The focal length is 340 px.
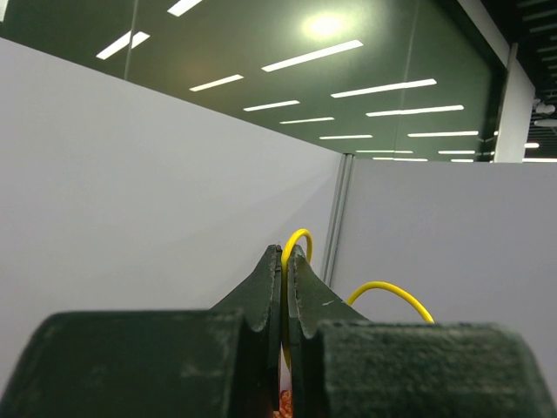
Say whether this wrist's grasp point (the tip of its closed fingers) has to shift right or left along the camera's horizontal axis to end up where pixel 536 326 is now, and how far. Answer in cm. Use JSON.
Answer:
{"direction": "right", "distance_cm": 52.4}

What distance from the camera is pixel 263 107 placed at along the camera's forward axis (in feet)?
3.786

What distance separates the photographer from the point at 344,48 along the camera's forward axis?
137.5 centimetres

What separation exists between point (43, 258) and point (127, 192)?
0.582ft

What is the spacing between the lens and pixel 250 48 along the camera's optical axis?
1.077 m

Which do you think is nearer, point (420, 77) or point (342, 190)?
point (342, 190)

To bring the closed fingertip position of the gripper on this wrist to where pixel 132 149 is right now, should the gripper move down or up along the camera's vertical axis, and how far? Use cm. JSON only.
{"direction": "up", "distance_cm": 13.4}

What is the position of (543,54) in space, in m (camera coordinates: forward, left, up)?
(2.279, -1.765, 1.050)

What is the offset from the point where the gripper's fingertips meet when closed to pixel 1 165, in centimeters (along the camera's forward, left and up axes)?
(37.4, 43.9, 8.7)

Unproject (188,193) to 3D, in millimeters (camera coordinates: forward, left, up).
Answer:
(739, 206, 34)

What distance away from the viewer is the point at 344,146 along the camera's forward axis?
1.480 m

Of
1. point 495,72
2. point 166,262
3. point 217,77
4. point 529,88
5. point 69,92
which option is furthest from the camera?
point 529,88

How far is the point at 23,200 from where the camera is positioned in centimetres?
54.9

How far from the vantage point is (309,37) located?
4.061 ft

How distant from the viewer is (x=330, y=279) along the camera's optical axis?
108.7 cm

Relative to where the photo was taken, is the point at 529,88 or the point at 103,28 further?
the point at 529,88

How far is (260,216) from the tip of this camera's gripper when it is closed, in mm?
738

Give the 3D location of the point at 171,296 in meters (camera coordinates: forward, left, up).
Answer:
(0.753, 0.247, -0.193)

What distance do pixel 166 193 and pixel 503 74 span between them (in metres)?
2.683

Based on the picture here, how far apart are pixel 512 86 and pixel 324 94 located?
1.908 metres

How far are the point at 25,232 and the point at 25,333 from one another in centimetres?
17.8

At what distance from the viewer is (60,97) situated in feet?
1.820

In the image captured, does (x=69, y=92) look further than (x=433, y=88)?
No

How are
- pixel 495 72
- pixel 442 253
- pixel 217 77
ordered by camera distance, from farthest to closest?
pixel 495 72 > pixel 217 77 > pixel 442 253

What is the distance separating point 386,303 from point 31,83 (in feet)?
3.021

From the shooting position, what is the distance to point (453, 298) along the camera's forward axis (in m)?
0.818

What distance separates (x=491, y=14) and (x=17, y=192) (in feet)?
8.259
